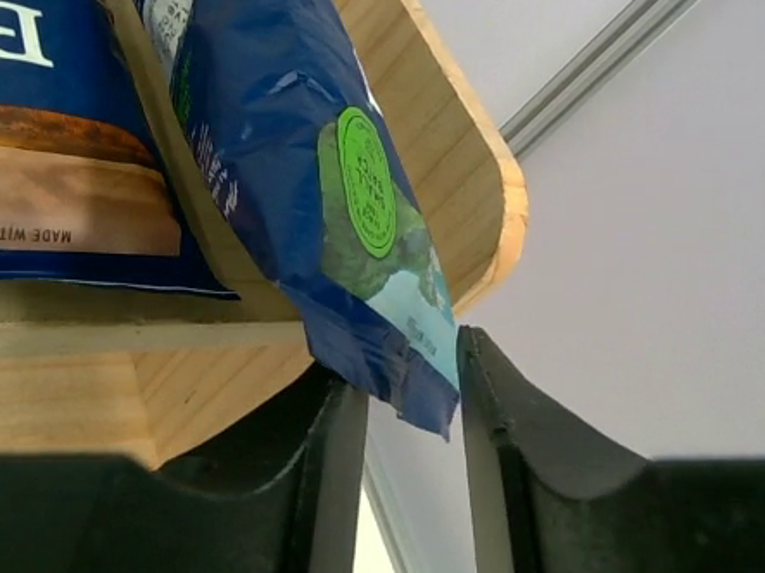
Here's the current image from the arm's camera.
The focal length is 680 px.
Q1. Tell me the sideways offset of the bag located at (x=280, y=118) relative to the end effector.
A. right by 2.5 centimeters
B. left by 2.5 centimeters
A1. B

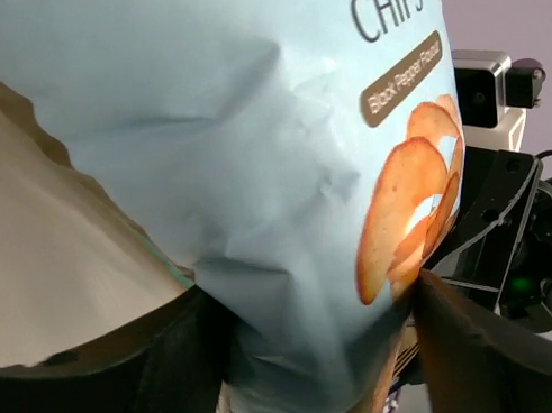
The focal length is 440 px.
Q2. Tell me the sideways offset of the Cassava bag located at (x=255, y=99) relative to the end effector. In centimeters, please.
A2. left by 1.2 centimeters

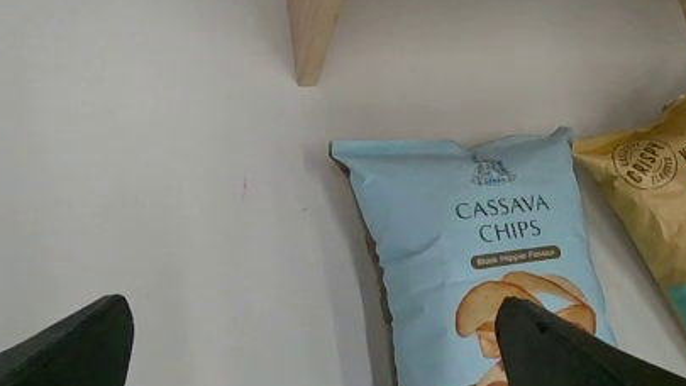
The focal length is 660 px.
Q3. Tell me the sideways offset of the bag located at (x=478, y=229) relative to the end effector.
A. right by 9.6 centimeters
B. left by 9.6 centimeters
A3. A

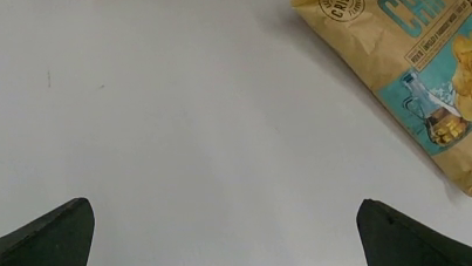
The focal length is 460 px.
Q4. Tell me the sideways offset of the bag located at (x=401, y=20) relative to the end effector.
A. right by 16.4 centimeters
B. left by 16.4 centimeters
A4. A

